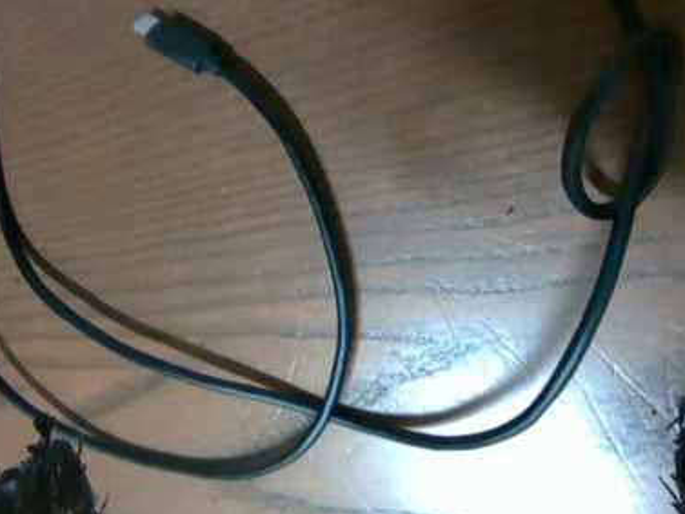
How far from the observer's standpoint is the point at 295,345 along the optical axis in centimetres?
20.2

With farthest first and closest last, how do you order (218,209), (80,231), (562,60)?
(80,231)
(218,209)
(562,60)

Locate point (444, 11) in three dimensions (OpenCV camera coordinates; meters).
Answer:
(0.029, -0.069, 0.165)

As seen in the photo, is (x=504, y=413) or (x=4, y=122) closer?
(x=504, y=413)

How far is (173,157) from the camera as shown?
205 mm

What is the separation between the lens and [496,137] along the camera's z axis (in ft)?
0.544

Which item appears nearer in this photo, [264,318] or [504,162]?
[504,162]

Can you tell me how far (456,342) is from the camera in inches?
7.14

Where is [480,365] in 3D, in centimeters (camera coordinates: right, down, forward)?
(4.3, 3.4, 18.0)

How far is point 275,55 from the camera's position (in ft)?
0.608

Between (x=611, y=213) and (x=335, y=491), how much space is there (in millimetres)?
131

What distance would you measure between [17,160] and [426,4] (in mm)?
166

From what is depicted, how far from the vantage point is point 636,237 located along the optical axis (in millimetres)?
158

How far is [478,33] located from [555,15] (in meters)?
0.020

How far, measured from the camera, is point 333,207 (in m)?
0.188

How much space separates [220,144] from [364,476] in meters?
0.123

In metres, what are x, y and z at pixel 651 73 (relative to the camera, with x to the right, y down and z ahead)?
(0.080, -0.047, 0.149)

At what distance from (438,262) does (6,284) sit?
0.589ft

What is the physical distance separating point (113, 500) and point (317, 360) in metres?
0.119

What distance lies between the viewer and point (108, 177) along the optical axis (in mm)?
217

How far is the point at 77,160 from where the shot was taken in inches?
8.67

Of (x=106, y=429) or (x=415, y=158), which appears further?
(x=106, y=429)

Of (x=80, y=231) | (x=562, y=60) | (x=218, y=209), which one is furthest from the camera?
(x=80, y=231)
